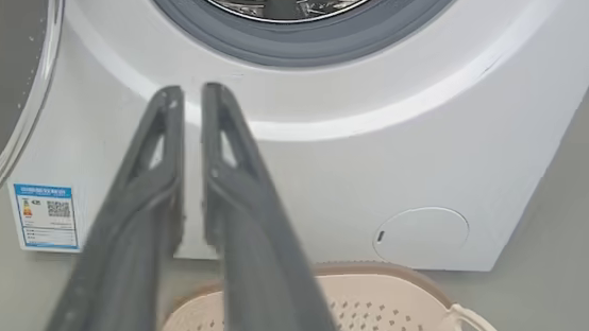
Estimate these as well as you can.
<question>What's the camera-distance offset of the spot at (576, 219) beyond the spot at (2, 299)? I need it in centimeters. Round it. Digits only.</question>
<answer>28</answer>
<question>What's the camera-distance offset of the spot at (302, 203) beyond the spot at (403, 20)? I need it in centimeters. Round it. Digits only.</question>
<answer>12</answer>
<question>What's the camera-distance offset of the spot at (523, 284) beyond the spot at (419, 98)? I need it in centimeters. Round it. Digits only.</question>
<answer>22</answer>
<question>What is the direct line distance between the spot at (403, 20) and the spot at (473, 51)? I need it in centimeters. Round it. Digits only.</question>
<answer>8</answer>
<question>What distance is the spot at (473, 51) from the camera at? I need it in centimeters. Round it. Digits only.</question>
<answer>54</answer>
